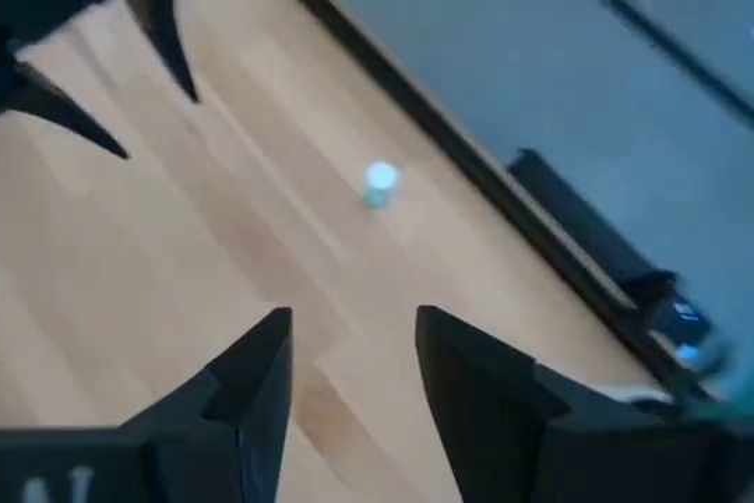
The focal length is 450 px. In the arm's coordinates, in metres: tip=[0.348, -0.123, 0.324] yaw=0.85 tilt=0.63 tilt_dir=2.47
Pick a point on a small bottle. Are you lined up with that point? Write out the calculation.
Small bottle: at (381, 175)
Spot straight below the gripper: (342, 361)
Offset right in the image ≈ 0.035 m
Offset up in the image ≈ 0.162 m
Image right, in the arm's axes = (cos(yaw), sin(yaw)) = (cos(0.85), sin(0.85)) = (0.660, 0.751)
Image up, in the arm's axes = (-sin(yaw), cos(yaw)) = (-0.751, 0.660)
Move = offset right × image right + offset up × image up = 0.035 × (0.660, 0.751) + 0.162 × (-0.751, 0.660) = (-0.099, 0.133) m
New position = tip + move = (0.348, -0.123) + (-0.099, 0.133) = (0.249, 0.010) m
Distance to move = √((-0.099)² + 0.133²) = 0.166 m
Lined up (within 0.02 m)? 0.166 ≥ 0.02, so no
